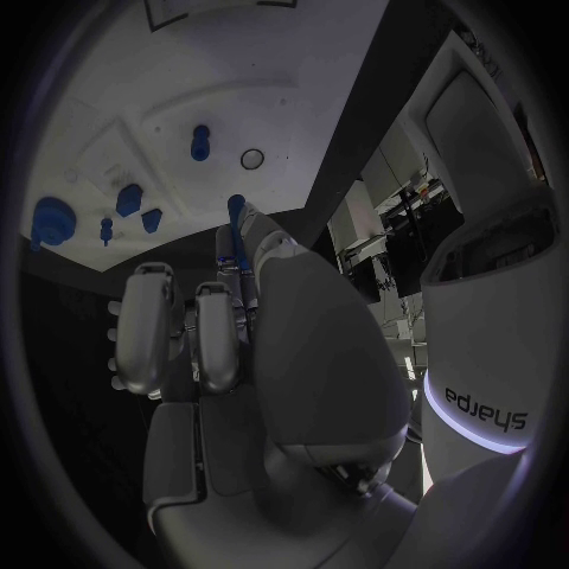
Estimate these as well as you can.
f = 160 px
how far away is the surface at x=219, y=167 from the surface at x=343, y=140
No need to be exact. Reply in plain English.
Around 13cm.

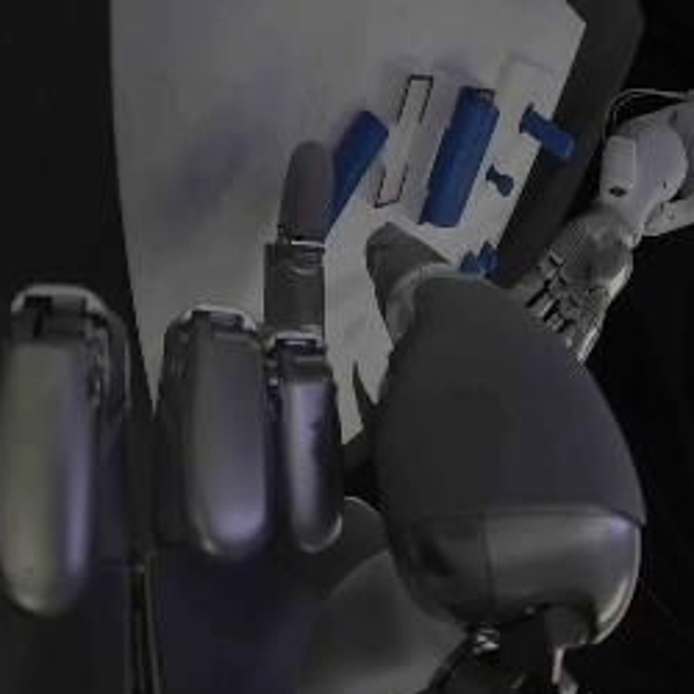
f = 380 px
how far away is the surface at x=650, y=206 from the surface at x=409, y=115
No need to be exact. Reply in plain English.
Around 38cm.

